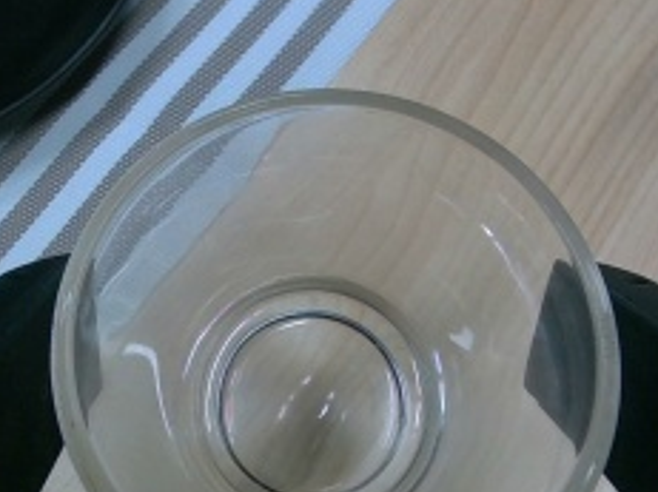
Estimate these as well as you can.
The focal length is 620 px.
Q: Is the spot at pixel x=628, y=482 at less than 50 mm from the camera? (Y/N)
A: N
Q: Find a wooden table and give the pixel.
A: x=568, y=61
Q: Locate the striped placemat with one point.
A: x=126, y=115
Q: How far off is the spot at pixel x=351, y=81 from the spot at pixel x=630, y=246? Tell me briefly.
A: My estimate is 117 mm.
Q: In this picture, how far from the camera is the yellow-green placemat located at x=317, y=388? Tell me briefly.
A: I can't tell, because I don't see any yellow-green placemat.
